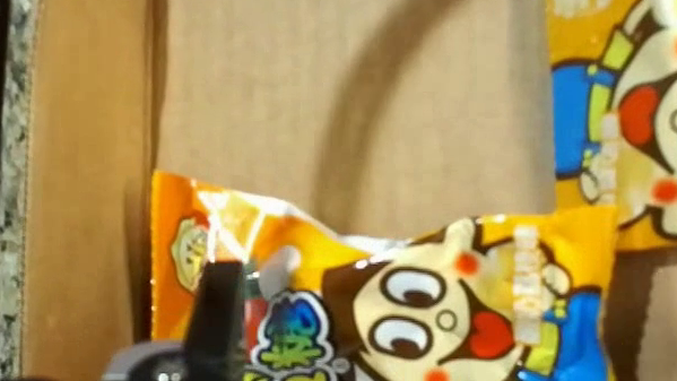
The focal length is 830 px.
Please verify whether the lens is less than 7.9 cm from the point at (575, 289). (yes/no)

No

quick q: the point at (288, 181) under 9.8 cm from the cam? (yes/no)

No

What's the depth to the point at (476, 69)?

About 19.0 cm

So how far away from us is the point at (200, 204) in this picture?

About 20.7 cm

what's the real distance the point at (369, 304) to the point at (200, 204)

About 4.9 cm

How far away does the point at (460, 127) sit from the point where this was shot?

About 19.0 cm

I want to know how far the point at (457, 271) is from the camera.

About 18.5 cm

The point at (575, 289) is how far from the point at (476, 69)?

About 5.4 cm

